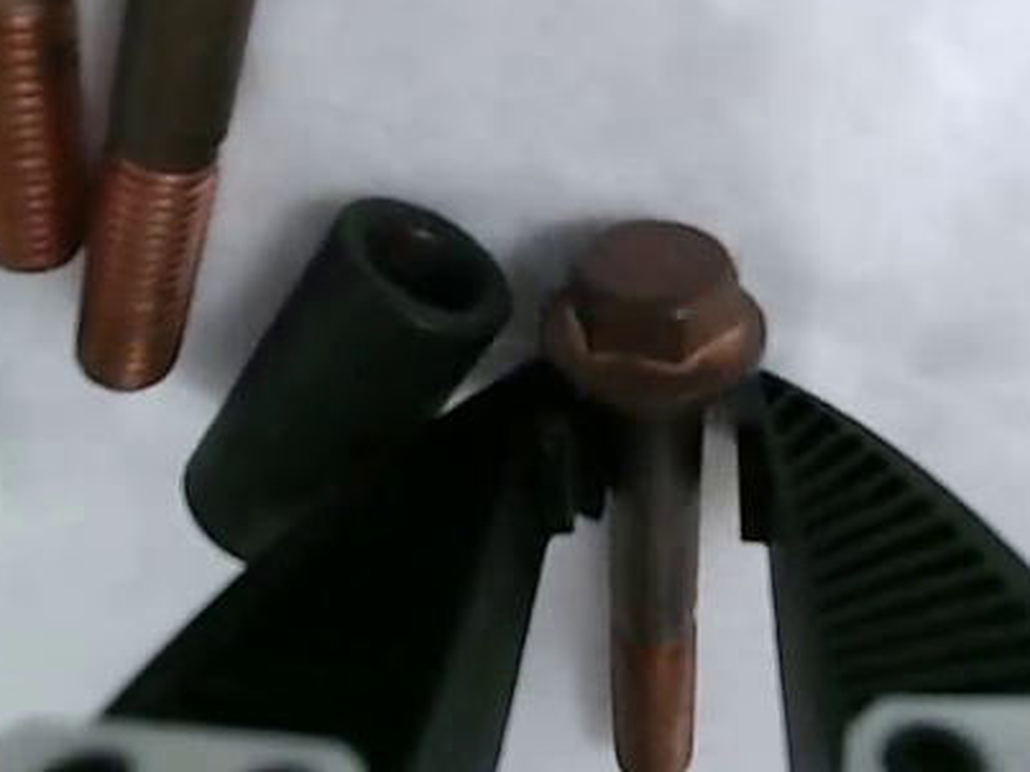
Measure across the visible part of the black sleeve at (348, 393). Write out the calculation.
Real span ≈ 1.7 cm
Edges: (262, 341), (413, 433)
Span in the image = √((413 - 262)² + (433 - 341)²) = 177 px
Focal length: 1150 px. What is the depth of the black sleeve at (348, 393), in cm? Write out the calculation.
Distance from the camera = focal length · real span / span in the image = 1150 · 1.7 / 177 = 11.0 cm
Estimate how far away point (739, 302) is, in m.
0.110
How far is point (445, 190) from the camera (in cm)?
11.4
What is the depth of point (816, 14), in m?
0.106
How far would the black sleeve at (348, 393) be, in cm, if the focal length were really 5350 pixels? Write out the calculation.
Distance from the camera = focal length · real span / span in the image = 5350 · 1.7 / 177 = 51.4 cm
